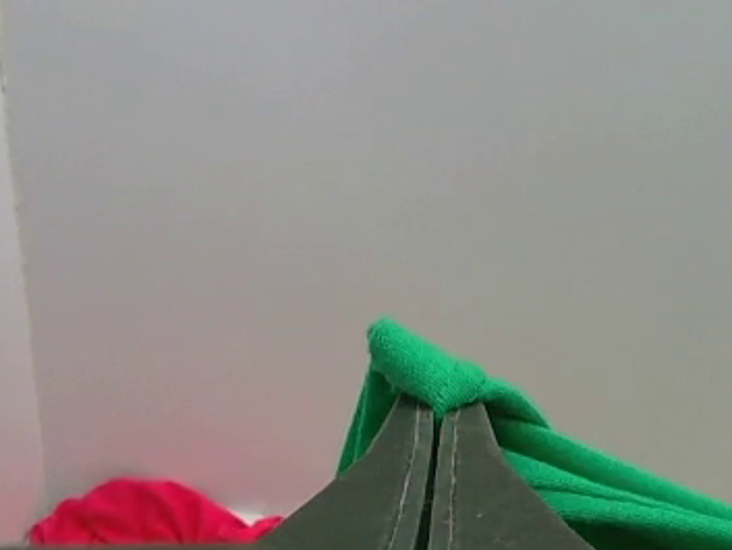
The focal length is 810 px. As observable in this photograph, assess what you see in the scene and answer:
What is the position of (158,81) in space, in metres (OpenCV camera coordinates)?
(-0.158, -0.148, 0.659)

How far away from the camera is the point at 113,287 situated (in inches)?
28.94

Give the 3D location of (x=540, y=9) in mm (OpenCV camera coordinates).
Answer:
(133, -202, 613)

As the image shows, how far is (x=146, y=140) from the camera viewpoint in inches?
26.71

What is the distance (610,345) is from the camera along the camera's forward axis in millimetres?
724

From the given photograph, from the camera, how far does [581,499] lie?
13.3 centimetres

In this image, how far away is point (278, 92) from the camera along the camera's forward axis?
2.148 feet

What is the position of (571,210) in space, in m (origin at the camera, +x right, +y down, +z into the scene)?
(0.174, -0.055, 0.676)

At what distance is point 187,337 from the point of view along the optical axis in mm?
751

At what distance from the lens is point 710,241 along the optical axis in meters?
0.68

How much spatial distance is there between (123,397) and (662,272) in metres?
0.51

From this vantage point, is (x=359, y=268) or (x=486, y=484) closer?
(x=486, y=484)

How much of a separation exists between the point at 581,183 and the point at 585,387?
20.0cm

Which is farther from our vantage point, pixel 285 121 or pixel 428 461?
pixel 285 121

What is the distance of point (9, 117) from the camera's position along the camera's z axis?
677 millimetres

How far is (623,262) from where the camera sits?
69.0cm

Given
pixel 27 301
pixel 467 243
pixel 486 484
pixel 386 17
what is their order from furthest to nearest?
pixel 27 301 → pixel 467 243 → pixel 386 17 → pixel 486 484

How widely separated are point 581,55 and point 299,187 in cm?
25.1

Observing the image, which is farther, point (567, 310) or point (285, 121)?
point (567, 310)

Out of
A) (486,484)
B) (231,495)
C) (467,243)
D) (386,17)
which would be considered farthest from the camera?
(231,495)

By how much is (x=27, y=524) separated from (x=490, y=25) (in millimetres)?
611

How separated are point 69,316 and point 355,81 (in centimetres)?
32.9

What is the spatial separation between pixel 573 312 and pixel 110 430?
0.45m
